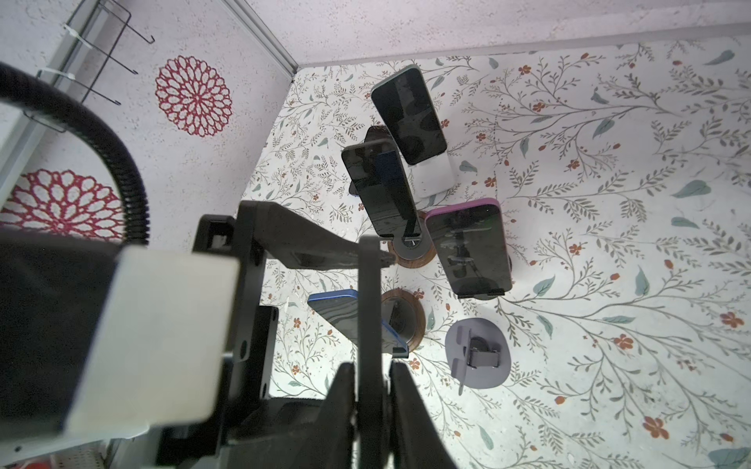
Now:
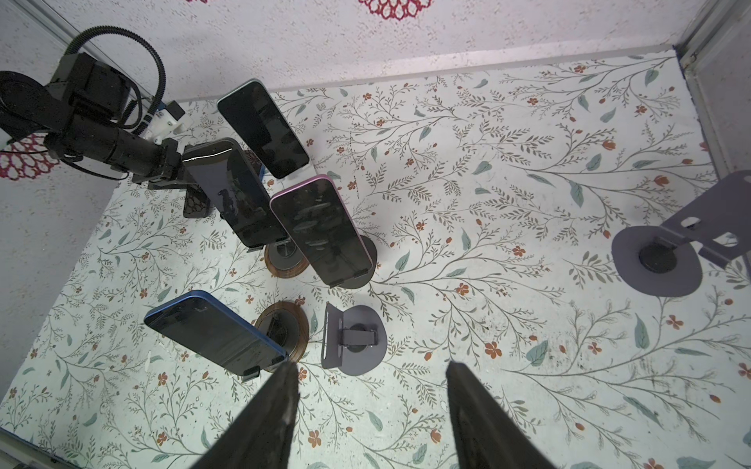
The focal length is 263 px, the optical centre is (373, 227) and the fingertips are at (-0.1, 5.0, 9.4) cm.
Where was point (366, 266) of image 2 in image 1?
[503, 287]
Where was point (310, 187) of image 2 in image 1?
[473, 211]
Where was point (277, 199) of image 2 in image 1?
[435, 216]
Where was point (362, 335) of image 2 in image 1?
[487, 356]
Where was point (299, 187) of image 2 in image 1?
[461, 208]
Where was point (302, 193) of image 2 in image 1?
[462, 215]
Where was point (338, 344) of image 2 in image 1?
[465, 363]
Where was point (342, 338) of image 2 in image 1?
[470, 359]
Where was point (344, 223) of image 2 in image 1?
[495, 246]
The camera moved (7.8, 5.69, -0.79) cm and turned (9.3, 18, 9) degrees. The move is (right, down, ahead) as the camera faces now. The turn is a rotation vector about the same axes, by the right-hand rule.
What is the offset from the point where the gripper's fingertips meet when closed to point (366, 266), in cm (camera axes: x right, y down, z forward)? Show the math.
Same point in image 1: (503, 287)
Lens distortion: small
Without the rotation = (503, 287) rotated by (-9.3, -18, -9) degrees = (425, 311)
Disparity in x = 425 − 366 = 59 px
Pixels from centre = 425 − 373 = 52 px
Depth = (focal length × move right − pixels from centre × move ahead) / disparity = (263 × 7.8 − 52 × (-0.79)) / 59 = (2051.4 − (-41.08)) / 59 = 2092.48 / 59 = 35.5 cm
Right of the camera ≈ -0.9 cm
Down from the camera ≈ 5.0 cm
Offset = (right, down, depth) − fingertips = (-0.9, 5.0, 35.5) − (-0.1, 5.0, 9.4) = (-0.8, 0.0, 26.1) cm
Between the fingers? no
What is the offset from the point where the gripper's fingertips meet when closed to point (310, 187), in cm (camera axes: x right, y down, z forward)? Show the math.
Same point in image 1: (473, 211)
Lens distortion: small
Without the rotation = (473, 211) rotated by (-9.3, -18, -9) degrees = (386, 245)
Disparity in x = 386 − 310 = 76 px
Pixels from centre = 386 − 373 = 13 px
Depth = (focal length × move right − pixels from centre × move ahead) / disparity = (263 × 7.8 − 13 × (-0.79)) / 76 = (2051.4 − (-10.27)) / 76 = 2061.67 / 76 = 27.1 cm
Right of the camera ≈ -6.5 cm
Down from the camera ≈ -3.8 cm
Offset = (right, down, depth) − fingertips = (-6.5, -3.8, 27.1) − (-0.1, 5.0, 9.4) = (-6.4, -8.8, 17.7) cm
Between the fingers? no
